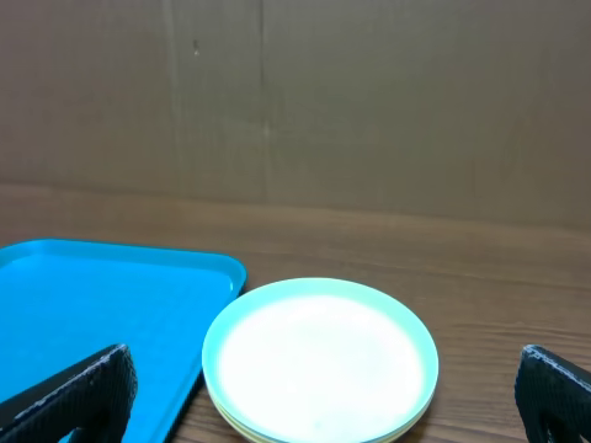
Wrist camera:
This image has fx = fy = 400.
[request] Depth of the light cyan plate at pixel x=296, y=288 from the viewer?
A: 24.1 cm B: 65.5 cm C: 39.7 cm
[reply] C
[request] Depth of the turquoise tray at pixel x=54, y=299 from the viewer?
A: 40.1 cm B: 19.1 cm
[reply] A
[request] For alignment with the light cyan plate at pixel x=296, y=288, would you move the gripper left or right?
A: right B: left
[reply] B
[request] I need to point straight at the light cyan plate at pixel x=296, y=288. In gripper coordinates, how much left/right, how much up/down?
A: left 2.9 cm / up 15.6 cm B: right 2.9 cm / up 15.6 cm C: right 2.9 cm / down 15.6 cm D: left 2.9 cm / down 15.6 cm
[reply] D
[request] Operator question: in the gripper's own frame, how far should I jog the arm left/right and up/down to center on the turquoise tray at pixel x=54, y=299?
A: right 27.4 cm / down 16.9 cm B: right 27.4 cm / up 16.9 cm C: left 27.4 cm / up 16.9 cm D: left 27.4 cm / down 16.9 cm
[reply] D
